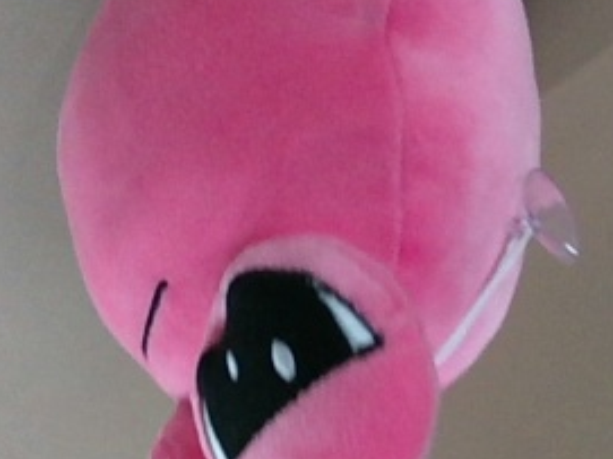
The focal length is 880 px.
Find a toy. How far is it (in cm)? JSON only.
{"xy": [308, 195], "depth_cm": 18.9}
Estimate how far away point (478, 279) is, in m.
0.197
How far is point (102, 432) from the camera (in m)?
0.545
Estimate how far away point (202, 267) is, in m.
0.202
